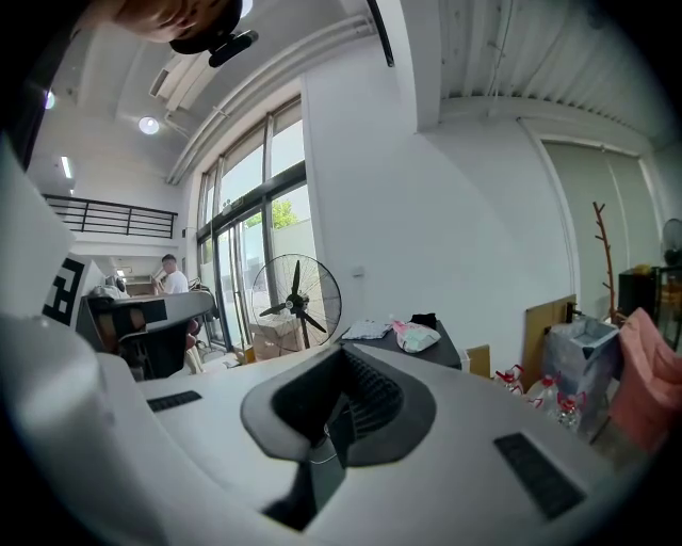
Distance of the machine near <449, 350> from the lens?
0.58m
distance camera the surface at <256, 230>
2.55m
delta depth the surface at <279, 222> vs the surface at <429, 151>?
1.14m
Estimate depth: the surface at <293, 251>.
2.22m
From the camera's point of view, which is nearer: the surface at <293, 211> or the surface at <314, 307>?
the surface at <314, 307>
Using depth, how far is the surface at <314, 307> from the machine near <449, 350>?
1.30m
